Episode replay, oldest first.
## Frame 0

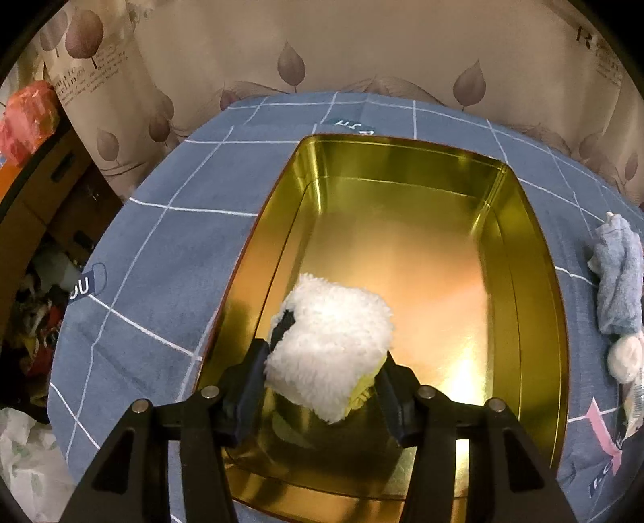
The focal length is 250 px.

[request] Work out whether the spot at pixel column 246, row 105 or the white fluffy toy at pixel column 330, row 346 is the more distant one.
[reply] the spot at pixel column 246, row 105
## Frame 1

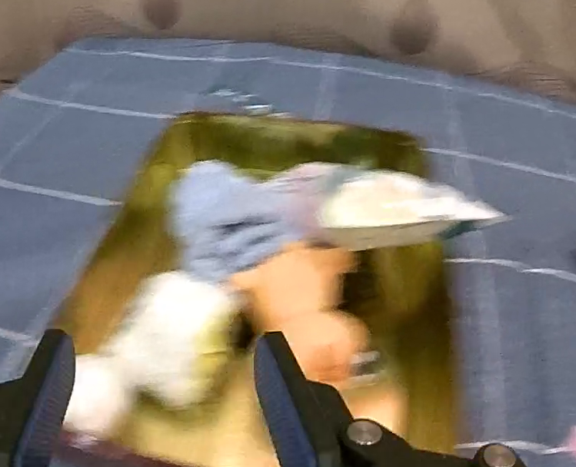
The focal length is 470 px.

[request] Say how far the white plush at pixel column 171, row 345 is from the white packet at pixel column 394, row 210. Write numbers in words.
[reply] one hundred ten millimetres
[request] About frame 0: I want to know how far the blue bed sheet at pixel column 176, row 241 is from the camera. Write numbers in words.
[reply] two hundred two millimetres
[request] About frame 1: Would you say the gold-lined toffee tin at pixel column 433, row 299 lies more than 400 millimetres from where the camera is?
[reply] no
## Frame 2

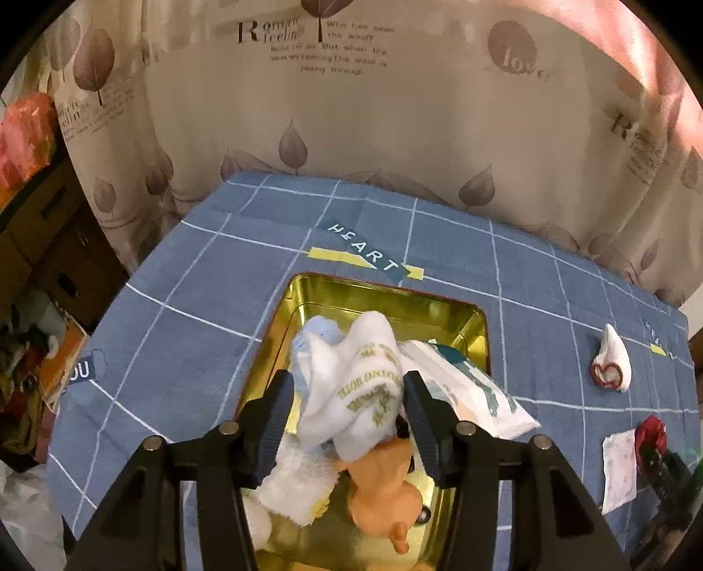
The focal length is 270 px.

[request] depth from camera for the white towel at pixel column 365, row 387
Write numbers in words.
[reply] one hundred fourteen millimetres
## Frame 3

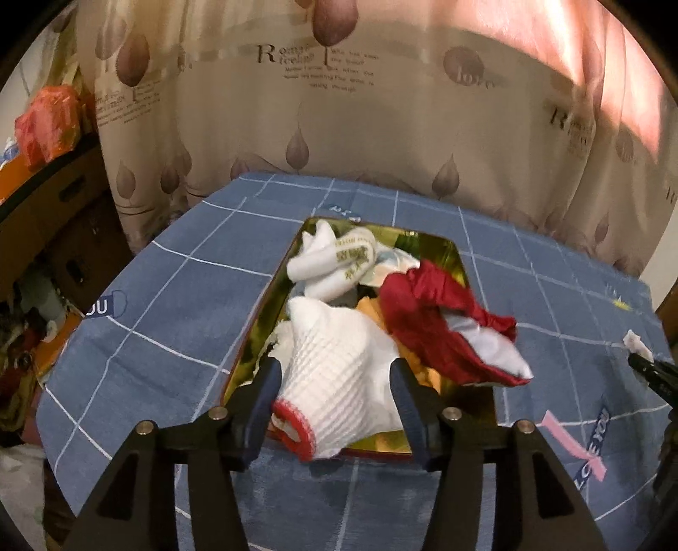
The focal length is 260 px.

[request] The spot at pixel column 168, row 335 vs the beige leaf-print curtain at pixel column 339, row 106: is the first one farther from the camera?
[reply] no
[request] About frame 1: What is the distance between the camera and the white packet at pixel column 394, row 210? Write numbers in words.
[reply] one hundred ninety-six millimetres
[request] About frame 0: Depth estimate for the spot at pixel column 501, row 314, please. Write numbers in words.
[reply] one hundred thirty-four millimetres
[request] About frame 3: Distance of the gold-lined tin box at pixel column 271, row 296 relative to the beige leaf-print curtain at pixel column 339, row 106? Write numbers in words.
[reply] three hundred sixty-three millimetres
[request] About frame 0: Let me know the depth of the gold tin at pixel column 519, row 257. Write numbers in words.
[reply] one hundred thirty-two millimetres
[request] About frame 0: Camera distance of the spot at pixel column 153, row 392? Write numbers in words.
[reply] one hundred thirty-two millimetres
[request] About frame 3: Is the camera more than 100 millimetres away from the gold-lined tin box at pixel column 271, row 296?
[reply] yes
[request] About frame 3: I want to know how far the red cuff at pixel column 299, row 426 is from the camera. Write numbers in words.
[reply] ninety-three millimetres
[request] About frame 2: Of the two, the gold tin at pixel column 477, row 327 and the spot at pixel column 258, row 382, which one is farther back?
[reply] the gold tin at pixel column 477, row 327
